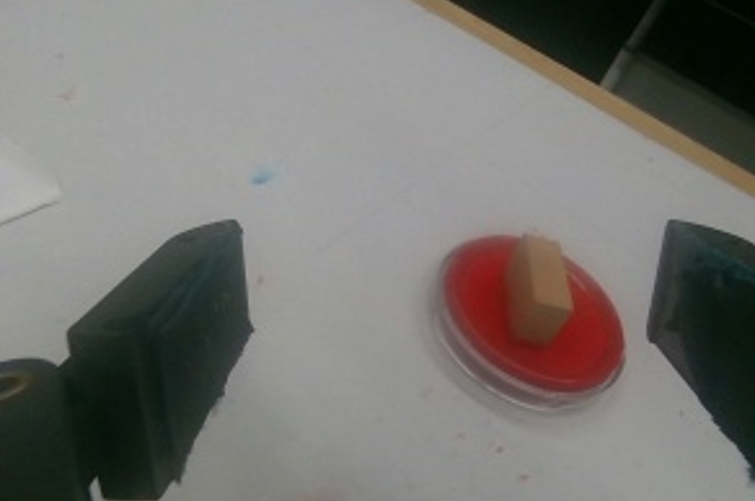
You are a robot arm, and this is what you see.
- I need the width of the small tan wooden block.
- Roughly 2.2 cm
- Say the depth of the small tan wooden block.
- Roughly 19.6 cm
- How much length does the small tan wooden block have?
- Roughly 4.1 cm
